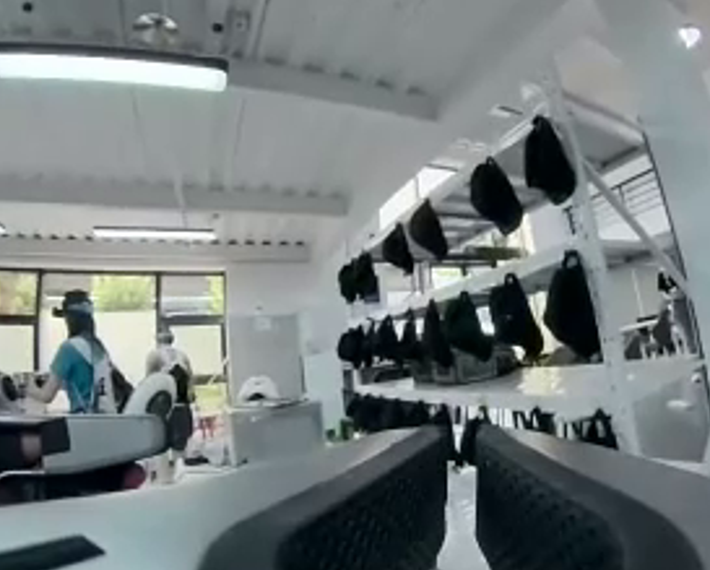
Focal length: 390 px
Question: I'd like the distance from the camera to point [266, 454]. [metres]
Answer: The camera is 1.74m from point [266, 454].

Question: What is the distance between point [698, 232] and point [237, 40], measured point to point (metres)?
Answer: The distance is about 2.31m.

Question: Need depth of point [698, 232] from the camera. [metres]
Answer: I'd estimate 0.93m.

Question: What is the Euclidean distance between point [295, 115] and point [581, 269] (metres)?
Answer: 2.37m or so.

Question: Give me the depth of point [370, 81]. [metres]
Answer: 2.31m or so.

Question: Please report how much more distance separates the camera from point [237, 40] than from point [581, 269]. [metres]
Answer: Roughly 1.05m farther from the camera.

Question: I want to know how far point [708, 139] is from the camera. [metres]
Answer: Roughly 0.87m from the viewpoint.

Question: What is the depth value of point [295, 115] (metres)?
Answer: I'd estimate 2.69m.

